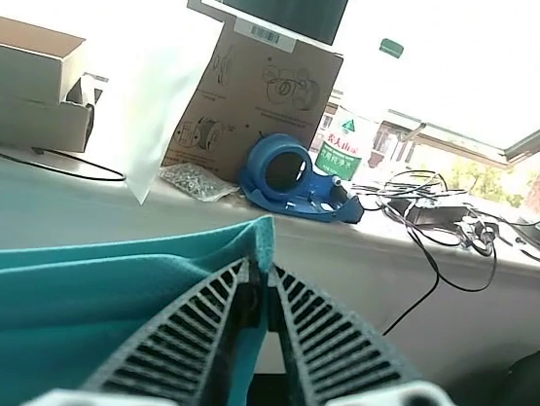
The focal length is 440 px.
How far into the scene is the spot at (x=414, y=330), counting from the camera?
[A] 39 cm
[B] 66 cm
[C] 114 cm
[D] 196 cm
[B] 66 cm
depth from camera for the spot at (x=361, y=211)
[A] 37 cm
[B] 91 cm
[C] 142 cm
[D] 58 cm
[D] 58 cm
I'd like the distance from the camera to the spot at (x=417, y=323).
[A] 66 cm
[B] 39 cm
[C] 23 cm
[A] 66 cm
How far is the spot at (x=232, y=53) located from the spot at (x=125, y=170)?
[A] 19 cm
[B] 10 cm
[A] 19 cm
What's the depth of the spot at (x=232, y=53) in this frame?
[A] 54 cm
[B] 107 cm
[A] 54 cm
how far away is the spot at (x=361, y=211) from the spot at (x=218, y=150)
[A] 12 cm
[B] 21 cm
[B] 21 cm
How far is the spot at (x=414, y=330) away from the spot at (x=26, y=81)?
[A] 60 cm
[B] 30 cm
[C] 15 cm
[A] 60 cm
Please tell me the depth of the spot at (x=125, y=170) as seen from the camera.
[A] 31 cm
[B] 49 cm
[B] 49 cm
